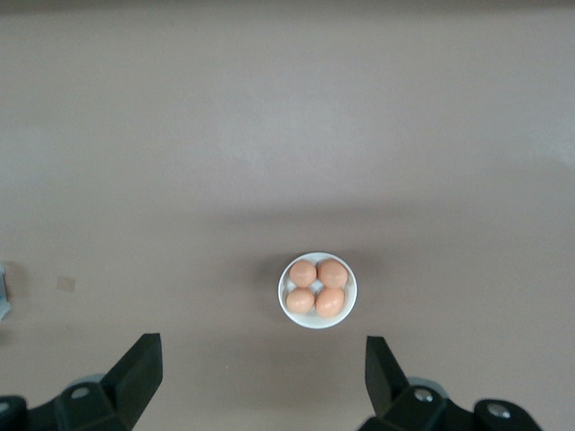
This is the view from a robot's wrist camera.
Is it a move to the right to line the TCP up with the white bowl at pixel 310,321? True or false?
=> true
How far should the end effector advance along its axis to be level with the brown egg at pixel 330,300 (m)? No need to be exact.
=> 0.35 meters
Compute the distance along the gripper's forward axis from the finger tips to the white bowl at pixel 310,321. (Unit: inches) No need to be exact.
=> 14 inches
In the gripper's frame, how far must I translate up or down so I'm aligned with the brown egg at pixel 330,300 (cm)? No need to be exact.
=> down by 11 centimeters
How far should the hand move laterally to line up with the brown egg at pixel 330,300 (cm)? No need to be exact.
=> right by 8 centimeters
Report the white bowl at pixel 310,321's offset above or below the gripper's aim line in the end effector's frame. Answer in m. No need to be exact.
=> down by 0.15 meters
